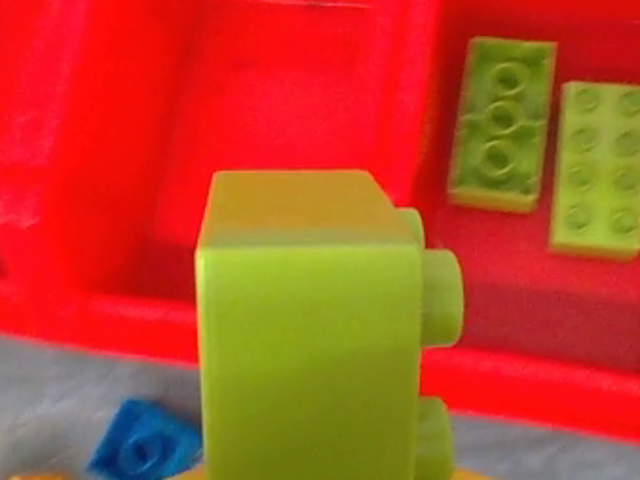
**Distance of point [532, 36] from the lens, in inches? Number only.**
12.1

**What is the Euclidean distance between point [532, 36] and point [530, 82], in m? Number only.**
0.034

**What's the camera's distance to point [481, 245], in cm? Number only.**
29.4

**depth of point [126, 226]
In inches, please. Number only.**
12.1

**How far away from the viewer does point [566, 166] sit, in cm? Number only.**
27.2

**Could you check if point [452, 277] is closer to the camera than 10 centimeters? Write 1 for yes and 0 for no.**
1

